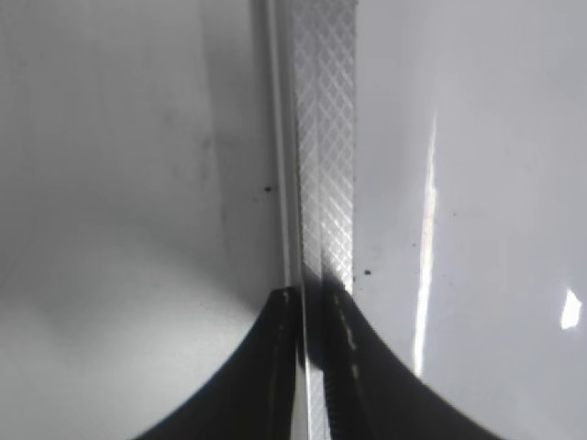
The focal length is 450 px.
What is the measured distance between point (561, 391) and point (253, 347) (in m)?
0.141

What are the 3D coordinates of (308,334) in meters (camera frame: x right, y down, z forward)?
(0.004, 0.034, 0.120)

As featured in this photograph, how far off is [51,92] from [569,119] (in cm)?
13.1

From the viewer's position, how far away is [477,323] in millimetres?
147

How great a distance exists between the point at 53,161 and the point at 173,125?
2.6 centimetres

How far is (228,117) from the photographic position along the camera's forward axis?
105 millimetres

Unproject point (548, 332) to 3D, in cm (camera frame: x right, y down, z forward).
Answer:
(8.7, 4.4, 15.6)

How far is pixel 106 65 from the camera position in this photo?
0.311ft

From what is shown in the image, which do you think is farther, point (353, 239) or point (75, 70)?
point (353, 239)

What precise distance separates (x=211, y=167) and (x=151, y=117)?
1.7 cm

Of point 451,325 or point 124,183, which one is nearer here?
point 124,183

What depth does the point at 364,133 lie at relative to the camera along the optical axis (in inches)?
4.46

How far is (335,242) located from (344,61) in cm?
4.3

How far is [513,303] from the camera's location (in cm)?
14.7

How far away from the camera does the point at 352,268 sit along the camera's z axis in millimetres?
117

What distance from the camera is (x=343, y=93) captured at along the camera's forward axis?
0.334ft

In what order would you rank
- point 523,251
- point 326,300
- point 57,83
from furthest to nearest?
point 523,251 > point 326,300 > point 57,83

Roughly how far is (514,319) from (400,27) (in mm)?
103

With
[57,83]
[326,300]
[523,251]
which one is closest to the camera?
[57,83]

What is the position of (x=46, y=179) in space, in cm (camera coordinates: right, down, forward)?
(-5.4, -0.6, 9.9)

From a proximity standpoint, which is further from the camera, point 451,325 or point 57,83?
point 451,325

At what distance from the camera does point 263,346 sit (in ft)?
0.293

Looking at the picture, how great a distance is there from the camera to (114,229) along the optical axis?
106mm
